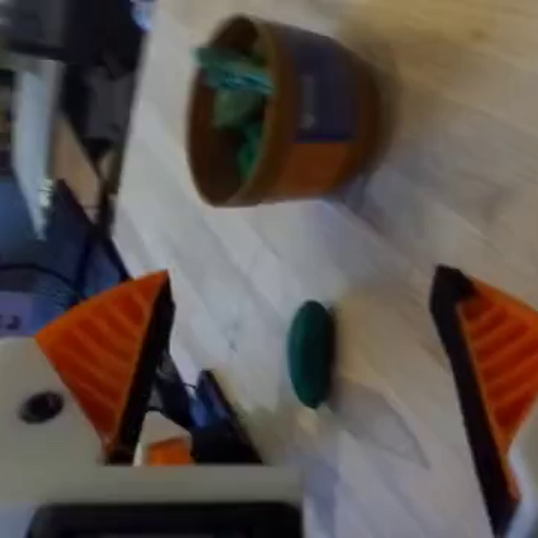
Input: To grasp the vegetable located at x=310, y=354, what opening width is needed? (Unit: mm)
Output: 38
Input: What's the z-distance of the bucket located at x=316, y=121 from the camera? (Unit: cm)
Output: 36
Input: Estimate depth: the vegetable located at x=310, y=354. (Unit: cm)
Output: 44
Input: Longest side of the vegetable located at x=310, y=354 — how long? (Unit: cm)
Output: 9
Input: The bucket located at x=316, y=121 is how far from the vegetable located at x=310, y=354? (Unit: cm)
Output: 19
